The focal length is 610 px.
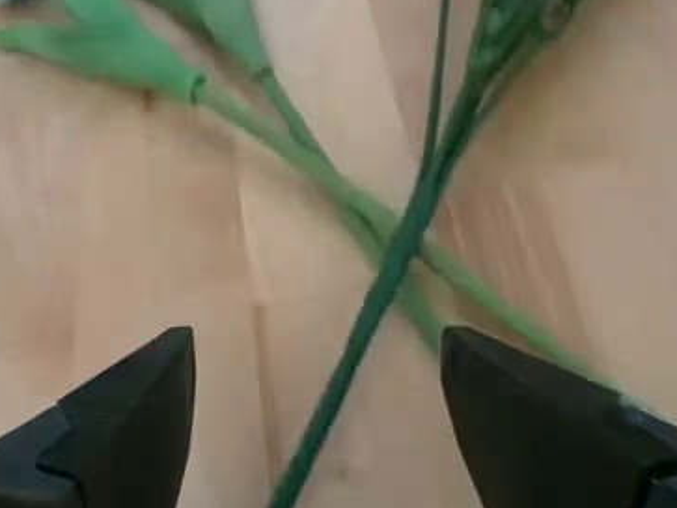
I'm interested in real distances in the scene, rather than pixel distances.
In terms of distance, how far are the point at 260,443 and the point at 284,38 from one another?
12.5cm

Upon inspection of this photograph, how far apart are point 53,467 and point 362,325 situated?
89 mm

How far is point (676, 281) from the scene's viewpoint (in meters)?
0.14

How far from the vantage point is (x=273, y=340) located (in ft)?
0.46

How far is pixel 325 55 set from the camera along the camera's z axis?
185 mm

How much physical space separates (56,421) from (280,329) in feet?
0.26

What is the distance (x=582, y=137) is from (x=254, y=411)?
10.7 cm

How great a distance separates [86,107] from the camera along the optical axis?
0.18 m

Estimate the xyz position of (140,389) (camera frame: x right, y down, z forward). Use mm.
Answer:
(-26, 18, 77)

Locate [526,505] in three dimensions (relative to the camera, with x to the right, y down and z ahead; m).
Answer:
(0.024, 0.033, 0.082)

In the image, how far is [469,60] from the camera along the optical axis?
17.2 centimetres

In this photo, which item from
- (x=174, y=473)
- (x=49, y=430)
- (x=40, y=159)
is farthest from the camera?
(x=40, y=159)

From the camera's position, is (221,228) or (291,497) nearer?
(291,497)

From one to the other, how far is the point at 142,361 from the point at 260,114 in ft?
0.34

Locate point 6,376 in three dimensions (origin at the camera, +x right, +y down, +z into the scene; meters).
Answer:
(-0.084, 0.031, 0.143)

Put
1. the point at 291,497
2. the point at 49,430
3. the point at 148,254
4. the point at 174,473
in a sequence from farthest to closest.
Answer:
the point at 148,254 → the point at 291,497 → the point at 174,473 → the point at 49,430

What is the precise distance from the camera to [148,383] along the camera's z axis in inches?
3.07

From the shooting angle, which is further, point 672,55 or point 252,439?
point 672,55

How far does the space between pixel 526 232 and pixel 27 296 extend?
129 mm

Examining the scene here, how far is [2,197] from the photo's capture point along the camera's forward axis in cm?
17.1

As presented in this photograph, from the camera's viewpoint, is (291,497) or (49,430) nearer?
(49,430)

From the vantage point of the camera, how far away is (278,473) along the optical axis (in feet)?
0.42

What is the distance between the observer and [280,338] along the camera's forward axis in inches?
5.58
